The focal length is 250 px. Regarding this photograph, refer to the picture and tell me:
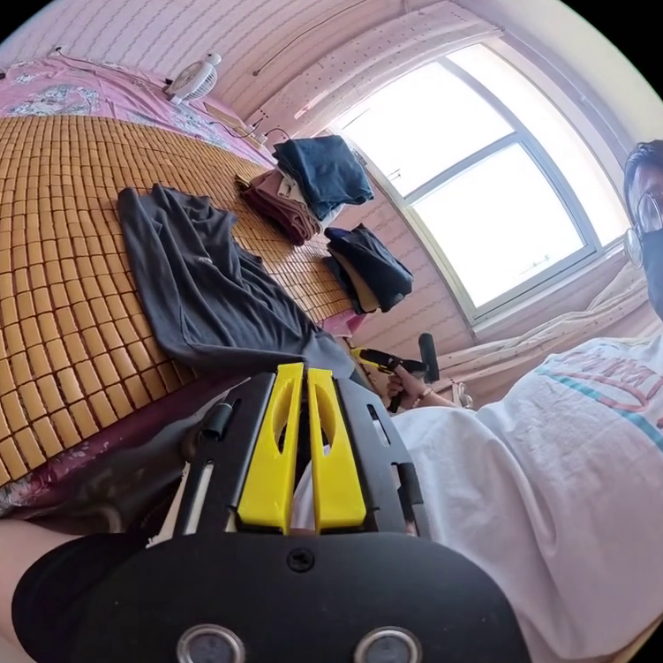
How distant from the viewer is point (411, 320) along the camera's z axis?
1.62 metres

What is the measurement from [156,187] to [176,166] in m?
0.17

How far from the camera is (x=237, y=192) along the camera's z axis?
2.099 ft

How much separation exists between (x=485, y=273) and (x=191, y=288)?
5.976 ft

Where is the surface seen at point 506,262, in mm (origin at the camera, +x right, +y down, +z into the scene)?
(1223, -513, 1488)

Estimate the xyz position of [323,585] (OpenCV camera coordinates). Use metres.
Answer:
(0.000, 0.052, 0.034)

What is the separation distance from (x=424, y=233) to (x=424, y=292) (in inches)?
17.06

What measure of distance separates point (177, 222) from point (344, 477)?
478 mm

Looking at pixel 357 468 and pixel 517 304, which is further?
pixel 517 304

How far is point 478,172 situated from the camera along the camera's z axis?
1393 millimetres

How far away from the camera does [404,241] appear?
5.005ft

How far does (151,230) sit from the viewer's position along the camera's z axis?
1.016 feet

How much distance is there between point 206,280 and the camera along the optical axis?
37.1 centimetres

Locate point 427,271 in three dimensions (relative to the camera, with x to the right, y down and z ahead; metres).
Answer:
(0.615, -0.392, 1.524)

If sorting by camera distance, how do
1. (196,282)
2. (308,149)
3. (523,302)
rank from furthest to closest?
(523,302)
(308,149)
(196,282)

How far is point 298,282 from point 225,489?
605 millimetres

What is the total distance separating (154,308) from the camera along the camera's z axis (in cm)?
27.1

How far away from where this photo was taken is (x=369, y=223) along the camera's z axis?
157.0 centimetres

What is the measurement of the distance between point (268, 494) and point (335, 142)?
87.9 centimetres

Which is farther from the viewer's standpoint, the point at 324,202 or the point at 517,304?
the point at 517,304

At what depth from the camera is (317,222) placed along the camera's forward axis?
2.219ft

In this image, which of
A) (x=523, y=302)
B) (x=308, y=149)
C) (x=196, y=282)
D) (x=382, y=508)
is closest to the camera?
(x=382, y=508)

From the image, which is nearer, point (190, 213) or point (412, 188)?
point (190, 213)
